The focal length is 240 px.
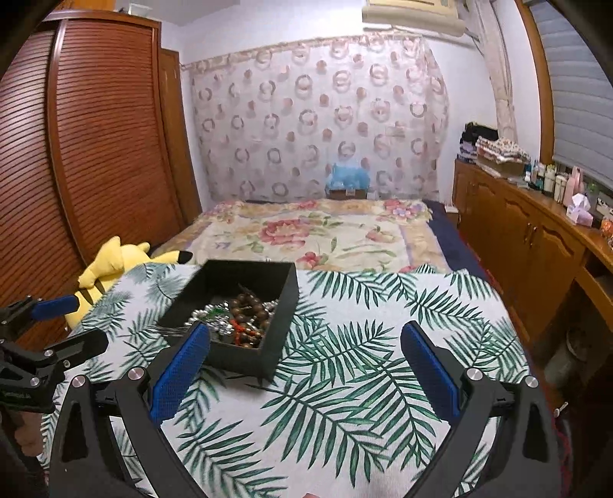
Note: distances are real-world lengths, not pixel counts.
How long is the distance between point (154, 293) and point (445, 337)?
43.9cm

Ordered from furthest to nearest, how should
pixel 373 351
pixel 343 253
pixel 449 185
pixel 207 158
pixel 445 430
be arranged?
pixel 207 158 > pixel 449 185 > pixel 343 253 > pixel 373 351 > pixel 445 430

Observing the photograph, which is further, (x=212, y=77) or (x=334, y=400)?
(x=212, y=77)

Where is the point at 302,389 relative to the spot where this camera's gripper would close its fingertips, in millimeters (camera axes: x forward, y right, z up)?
(73, -4, -89)

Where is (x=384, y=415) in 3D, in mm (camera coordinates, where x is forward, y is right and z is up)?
(167, 70, -140)

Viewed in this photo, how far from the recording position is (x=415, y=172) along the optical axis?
5.870 ft

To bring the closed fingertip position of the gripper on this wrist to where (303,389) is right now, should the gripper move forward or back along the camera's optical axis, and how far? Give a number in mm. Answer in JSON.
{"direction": "forward", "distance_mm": 73}

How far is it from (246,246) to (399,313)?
2.900 ft

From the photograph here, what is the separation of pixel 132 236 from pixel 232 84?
1640 millimetres

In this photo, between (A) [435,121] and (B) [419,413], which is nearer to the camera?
(B) [419,413]

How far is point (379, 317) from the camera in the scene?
0.268m

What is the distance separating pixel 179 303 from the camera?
0.815 feet

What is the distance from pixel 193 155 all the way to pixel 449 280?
2.475m

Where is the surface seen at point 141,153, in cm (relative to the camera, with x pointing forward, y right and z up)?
(92.7, -86.2, 55.2)

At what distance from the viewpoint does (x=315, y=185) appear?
2.072 meters

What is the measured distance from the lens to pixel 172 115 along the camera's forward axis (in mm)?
1630

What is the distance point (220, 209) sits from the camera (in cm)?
142.2

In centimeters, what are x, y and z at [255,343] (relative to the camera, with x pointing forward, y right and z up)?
(22.8, -5.1, -8.7)

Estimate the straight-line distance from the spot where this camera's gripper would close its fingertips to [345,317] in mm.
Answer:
157

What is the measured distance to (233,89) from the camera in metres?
1.664

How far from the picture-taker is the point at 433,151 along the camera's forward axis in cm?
165.9

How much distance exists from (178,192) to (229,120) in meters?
1.023

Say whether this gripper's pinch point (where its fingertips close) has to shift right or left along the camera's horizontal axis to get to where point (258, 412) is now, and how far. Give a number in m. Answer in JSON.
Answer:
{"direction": "left", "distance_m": 0.045}

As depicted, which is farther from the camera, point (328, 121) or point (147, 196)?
point (328, 121)

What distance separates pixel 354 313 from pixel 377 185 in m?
1.898

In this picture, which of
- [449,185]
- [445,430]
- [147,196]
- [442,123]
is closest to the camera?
[445,430]

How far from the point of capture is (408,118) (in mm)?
1572
